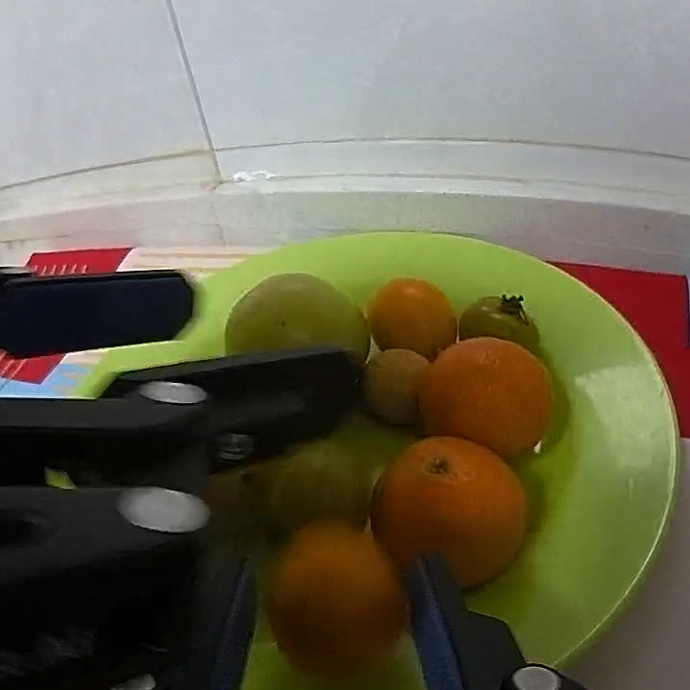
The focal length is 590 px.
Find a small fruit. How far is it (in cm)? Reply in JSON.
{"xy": [502, 319], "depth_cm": 19.8}
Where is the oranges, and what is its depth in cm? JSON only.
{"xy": [485, 395], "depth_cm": 16.3}
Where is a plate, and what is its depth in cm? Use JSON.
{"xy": [631, 441], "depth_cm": 16.5}
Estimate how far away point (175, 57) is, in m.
0.250
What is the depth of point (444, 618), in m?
0.092
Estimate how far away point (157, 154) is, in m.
0.298
